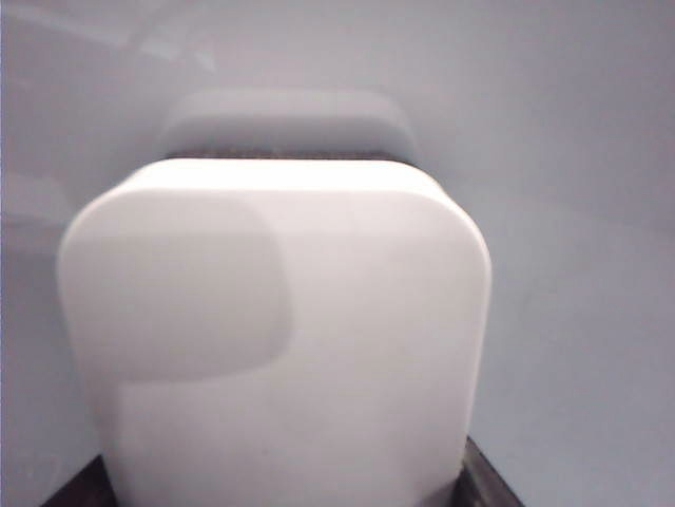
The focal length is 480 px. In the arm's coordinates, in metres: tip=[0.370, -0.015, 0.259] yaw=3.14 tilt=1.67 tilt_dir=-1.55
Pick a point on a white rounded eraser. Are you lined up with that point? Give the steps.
White rounded eraser: pixel (278, 337)
Spot straight below the gripper: (298, 438)
Error right in the image ≈ -0.009 m
Error up in the image ≈ -0.013 m (as if seen from straight overhead; perspective puts the point's pixel above the landing spot)
Image right, in the arm's axes = (cos(yaw), sin(yaw)) = (cos(3.14), sin(3.14)) = (-1.000, 0.002)
Image up, in the arm's axes = (-sin(yaw), cos(yaw)) = (-0.002, -1.000)
Move = error right × image right + error up × image up = -0.009 × (-1.000, 0.002) + (-0.013) × (-0.002, -1.000) = (0.009, 0.013) m
Target = tip + move = (0.370, -0.015) + (0.009, 0.013) = (0.379, -0.002) m
Distance to move = √(0.009² + 0.013²) = 0.016 m
Lined up (within 0.02 m)? 0.016 < 0.02, so yes
